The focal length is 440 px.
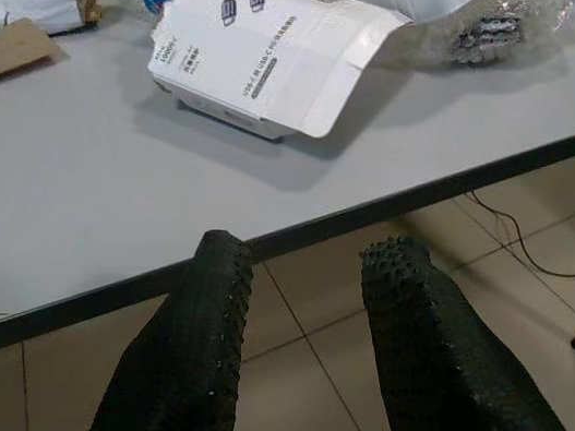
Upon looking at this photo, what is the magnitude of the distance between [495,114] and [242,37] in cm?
13.7

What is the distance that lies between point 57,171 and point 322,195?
0.124 metres

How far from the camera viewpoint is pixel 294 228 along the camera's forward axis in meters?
0.187

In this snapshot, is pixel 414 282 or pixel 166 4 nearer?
pixel 414 282

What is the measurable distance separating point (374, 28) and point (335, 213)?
90mm

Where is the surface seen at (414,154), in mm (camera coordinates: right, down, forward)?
(61, -29, 215)

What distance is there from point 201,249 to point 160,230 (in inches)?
3.66

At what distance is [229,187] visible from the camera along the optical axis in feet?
0.646

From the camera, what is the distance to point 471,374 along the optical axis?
2.37 inches

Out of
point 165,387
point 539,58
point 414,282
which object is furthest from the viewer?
point 539,58

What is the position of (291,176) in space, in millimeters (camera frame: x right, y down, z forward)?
(2, -18, 203)

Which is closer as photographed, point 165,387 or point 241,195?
point 165,387

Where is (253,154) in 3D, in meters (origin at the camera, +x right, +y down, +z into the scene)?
(-0.017, -0.029, 0.213)

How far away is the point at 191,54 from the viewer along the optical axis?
0.717 feet

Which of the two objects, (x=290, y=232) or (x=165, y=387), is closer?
(x=165, y=387)

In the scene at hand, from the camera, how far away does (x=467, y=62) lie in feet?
0.901

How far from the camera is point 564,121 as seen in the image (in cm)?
23.1

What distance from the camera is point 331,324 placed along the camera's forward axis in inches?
35.59

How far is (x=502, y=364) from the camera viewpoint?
2.47 inches

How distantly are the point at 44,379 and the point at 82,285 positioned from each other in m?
0.844

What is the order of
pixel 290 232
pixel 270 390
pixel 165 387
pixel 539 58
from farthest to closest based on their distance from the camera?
pixel 270 390 > pixel 539 58 > pixel 290 232 > pixel 165 387

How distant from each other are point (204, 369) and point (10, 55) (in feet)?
0.992

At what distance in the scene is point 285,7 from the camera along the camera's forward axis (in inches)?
8.68
